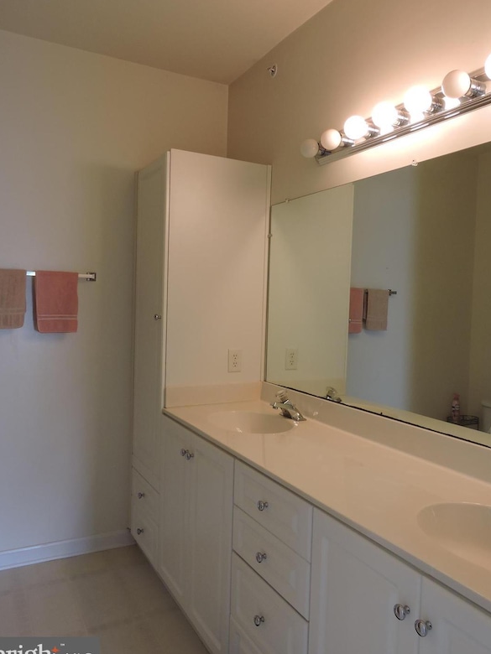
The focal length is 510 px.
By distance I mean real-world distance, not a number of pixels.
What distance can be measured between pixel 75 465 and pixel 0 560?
21.1 inches

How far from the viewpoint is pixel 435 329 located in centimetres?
166

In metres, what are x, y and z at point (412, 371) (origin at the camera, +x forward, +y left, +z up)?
(1.72, -0.56, -0.15)

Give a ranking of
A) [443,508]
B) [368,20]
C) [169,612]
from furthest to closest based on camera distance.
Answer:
[169,612] > [368,20] > [443,508]

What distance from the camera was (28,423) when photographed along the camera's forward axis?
2505mm

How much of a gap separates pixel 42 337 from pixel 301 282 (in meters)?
1.28

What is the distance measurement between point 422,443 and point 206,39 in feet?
6.63

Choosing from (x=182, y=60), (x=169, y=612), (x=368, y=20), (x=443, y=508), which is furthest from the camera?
(x=182, y=60)

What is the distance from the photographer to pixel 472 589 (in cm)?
88

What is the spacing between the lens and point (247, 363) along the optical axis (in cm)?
249

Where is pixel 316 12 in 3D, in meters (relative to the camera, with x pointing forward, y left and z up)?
(2.12, -0.30, 1.32)

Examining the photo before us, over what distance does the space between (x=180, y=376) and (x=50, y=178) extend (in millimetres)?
1159

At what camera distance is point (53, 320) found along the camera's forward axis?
95.8 inches

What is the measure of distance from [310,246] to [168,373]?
853 millimetres

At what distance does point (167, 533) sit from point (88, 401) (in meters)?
0.81

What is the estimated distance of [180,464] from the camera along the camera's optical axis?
209 cm

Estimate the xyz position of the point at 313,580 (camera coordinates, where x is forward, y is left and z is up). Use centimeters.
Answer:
(129, -17, -64)

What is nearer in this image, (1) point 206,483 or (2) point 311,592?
(2) point 311,592

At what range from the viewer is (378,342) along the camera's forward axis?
1879 mm

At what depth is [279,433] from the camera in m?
1.94

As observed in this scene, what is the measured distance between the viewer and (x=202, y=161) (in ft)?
7.58

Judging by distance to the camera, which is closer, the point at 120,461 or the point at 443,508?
the point at 443,508

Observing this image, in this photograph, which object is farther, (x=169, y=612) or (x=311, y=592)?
(x=169, y=612)
